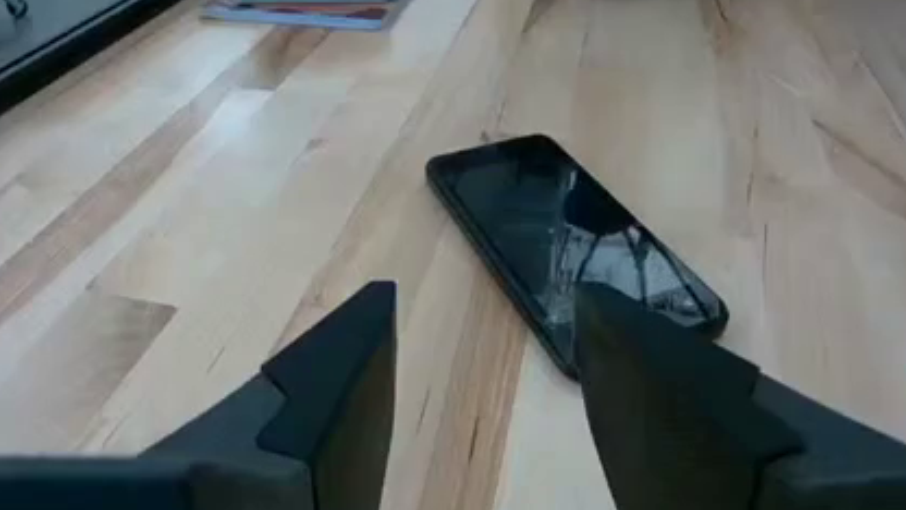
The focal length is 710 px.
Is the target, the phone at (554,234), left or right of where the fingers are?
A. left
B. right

B. right

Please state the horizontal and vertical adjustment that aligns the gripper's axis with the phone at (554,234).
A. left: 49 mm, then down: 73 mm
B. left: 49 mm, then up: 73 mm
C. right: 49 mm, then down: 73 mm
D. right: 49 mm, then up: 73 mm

C. right: 49 mm, then down: 73 mm

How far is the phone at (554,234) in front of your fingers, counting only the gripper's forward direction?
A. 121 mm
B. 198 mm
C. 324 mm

B. 198 mm

